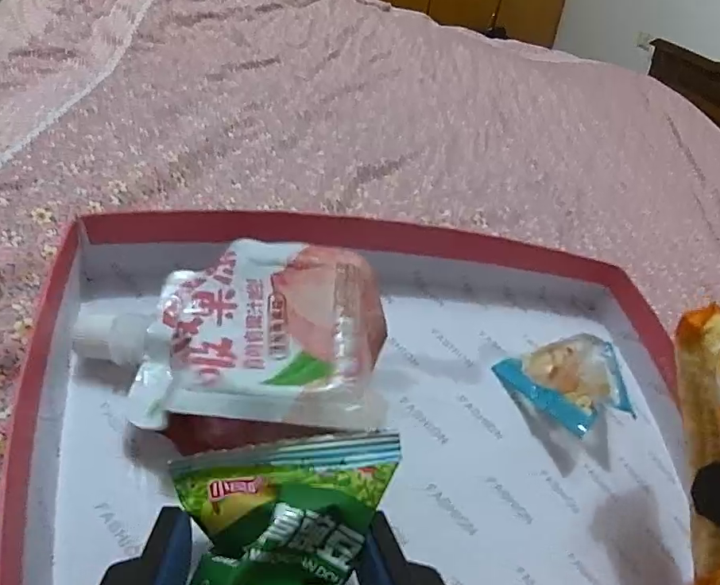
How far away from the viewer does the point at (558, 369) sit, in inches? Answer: 7 in.
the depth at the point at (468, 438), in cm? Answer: 17 cm.
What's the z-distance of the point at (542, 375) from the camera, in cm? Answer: 19 cm.
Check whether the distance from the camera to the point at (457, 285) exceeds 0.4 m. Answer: No.
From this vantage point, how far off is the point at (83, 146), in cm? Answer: 31 cm.
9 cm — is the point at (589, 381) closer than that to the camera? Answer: No.
